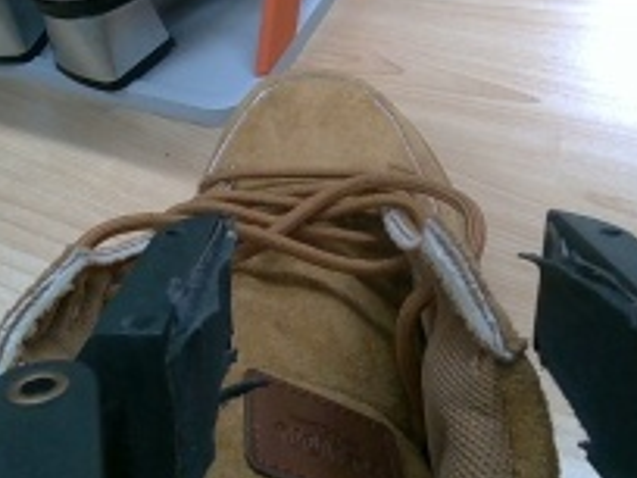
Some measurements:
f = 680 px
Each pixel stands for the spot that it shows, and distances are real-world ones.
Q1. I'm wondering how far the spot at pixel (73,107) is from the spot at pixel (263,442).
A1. around 291 millimeters

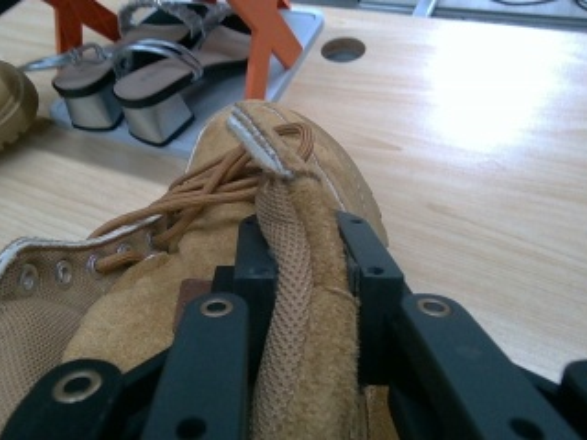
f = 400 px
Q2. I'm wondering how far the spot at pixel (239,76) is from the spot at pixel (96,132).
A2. around 164 millimeters

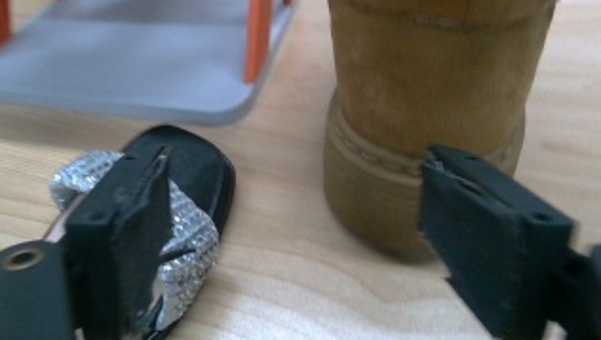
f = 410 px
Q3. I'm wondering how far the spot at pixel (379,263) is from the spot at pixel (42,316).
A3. around 159 millimeters

